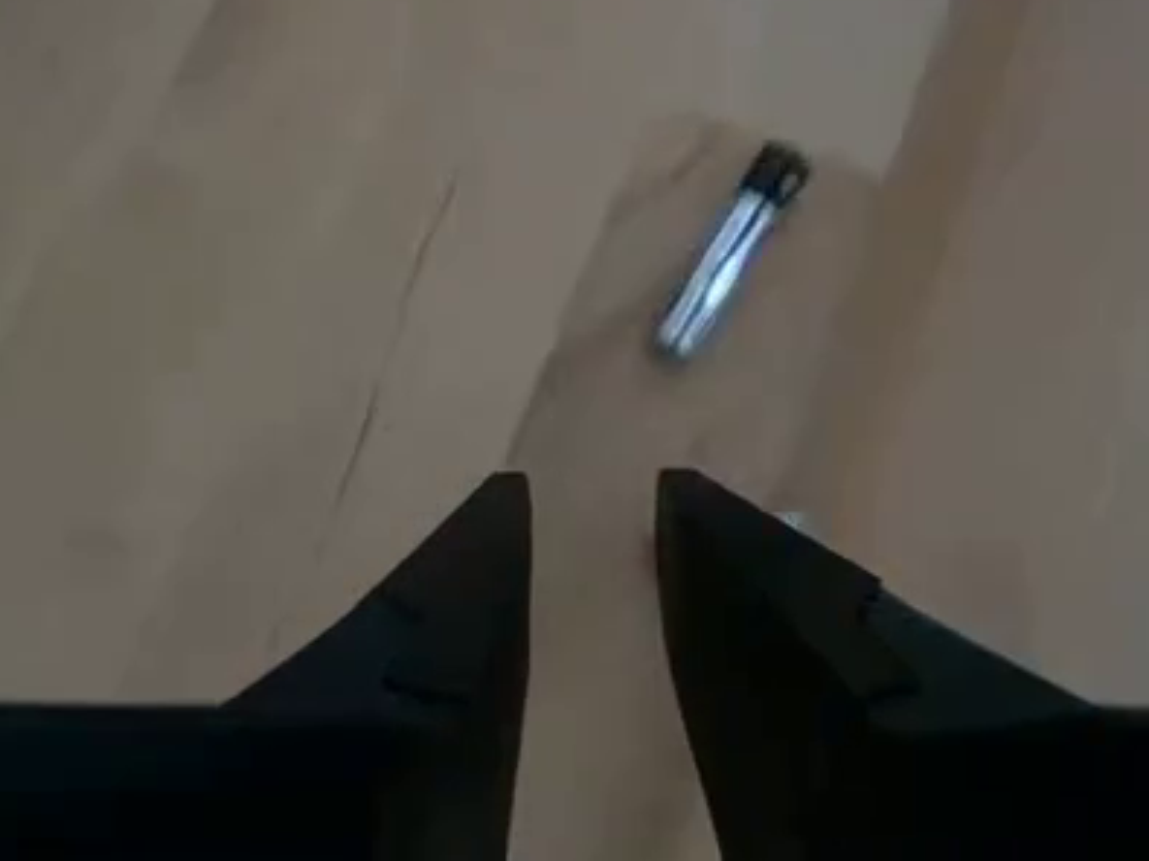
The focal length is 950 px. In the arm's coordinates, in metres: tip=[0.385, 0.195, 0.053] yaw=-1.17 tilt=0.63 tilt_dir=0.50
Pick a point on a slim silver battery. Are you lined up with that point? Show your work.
Slim silver battery: pixel (778, 175)
Spot straight below the gripper: (576, 539)
Gap right in the picture ~ 0.036 m
Gap up in the picture ~ 0.063 m
Picture right, in the arm's axes = (cos(yaw), sin(yaw)) = (cos(-1.17), sin(-1.17)) = (0.390, -0.921)
Picture up, in the arm's axes = (-sin(yaw), cos(yaw)) = (0.921, 0.390)
Move = gap right * picture right + gap up * picture up = 0.036 * (0.390, -0.921) + 0.063 * (0.921, 0.390) = (0.072, -0.009) m
Target = tip + move = (0.385, 0.195) + (0.072, -0.009) = (0.457, 0.186) m
Length of the move = sqrt(0.072**2 + (-0.009)**2) = 0.073 m
Lined up (within 0.02 m)? 0.073 >= 0.02, so no
